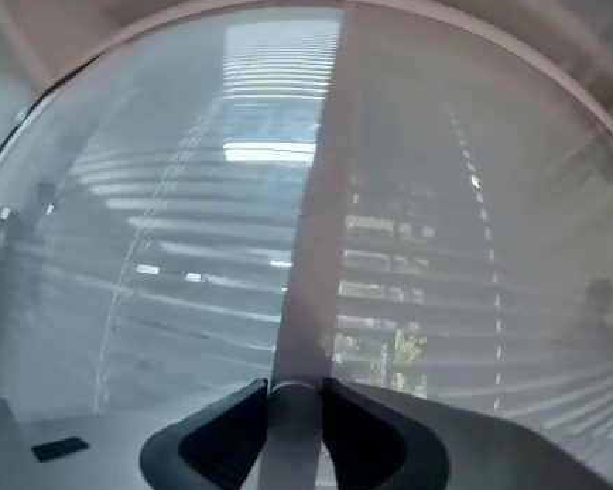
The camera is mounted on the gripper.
ok so pixel [153, 421] and pixel [171, 192], which one is further away from the camera in this shot
Answer: Pixel [171, 192].
What is the depth value of pixel [387, 140]?
Answer: Somewhere near 207 mm.
whats closer to the camera pixel [223, 130] or pixel [257, 202]
Answer: Closer: pixel [257, 202]
Calculate the distance from pixel [153, 421] to pixel [471, 211].
Answer: I'd say 334 mm.
what depth is pixel [127, 188] at
Answer: Looks like 200 mm.
